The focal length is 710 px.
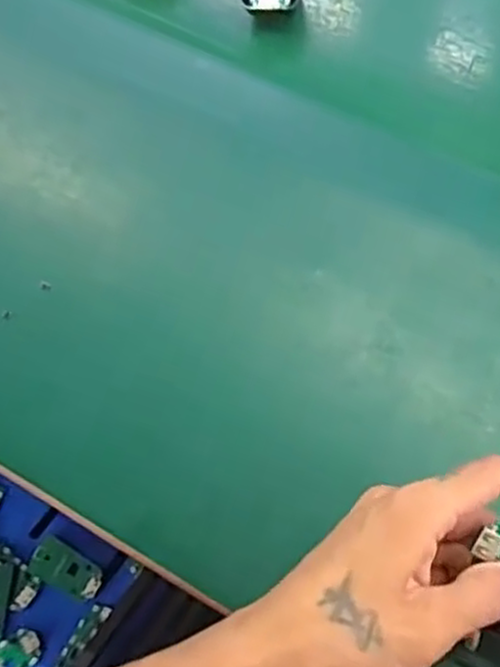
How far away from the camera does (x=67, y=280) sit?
17.57 inches

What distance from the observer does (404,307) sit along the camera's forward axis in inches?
15.70

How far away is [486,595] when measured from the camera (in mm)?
278

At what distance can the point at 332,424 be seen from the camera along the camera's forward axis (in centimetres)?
39.2

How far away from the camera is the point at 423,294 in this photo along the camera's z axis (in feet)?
1.318

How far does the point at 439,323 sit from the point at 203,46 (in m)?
0.274

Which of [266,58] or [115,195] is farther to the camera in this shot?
[266,58]

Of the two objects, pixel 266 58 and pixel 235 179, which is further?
pixel 266 58

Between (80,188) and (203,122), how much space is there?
0.090 m

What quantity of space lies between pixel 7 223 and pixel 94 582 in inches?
11.50

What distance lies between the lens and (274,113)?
473 mm

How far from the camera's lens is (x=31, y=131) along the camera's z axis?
0.495 meters

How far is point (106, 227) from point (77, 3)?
0.203 meters

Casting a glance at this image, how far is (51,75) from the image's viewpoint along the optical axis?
1.690 feet

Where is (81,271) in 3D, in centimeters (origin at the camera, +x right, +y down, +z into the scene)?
(-9.9, -3.8, 44.7)

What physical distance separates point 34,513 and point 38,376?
23.1cm

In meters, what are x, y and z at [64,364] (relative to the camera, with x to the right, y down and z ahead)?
(-0.106, 0.017, 0.436)

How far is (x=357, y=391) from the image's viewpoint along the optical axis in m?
0.391

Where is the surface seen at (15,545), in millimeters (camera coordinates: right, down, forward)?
(-186, 171, 613)

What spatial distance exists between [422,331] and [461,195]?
0.099 m
